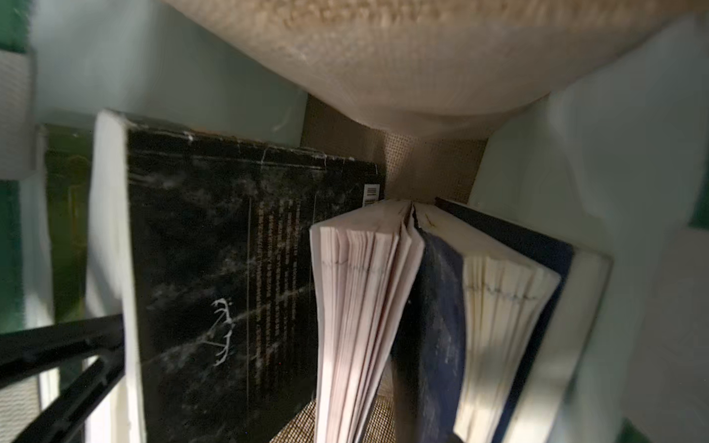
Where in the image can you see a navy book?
[437, 320]

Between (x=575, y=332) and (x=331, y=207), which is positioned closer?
(x=575, y=332)

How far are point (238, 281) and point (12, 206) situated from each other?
0.079 metres

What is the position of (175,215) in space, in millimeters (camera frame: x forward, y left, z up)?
(105, 58, 2)

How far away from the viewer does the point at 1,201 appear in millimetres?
104

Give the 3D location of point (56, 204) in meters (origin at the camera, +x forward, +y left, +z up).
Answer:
(0.106, 0.101, 0.005)

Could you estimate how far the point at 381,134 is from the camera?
273mm

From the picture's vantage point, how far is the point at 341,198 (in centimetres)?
21.1

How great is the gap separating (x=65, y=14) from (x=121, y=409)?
121 mm

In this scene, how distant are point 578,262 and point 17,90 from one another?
0.168 meters

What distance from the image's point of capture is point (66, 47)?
3.98 inches

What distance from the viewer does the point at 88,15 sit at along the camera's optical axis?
4.10 inches

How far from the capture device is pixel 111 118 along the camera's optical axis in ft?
0.302

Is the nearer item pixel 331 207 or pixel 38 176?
pixel 38 176

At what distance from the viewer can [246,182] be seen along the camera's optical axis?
13.5 cm

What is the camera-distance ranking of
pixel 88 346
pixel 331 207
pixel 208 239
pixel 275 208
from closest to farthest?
1. pixel 88 346
2. pixel 208 239
3. pixel 275 208
4. pixel 331 207

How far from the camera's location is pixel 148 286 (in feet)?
0.323

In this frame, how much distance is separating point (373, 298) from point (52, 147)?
11.5cm
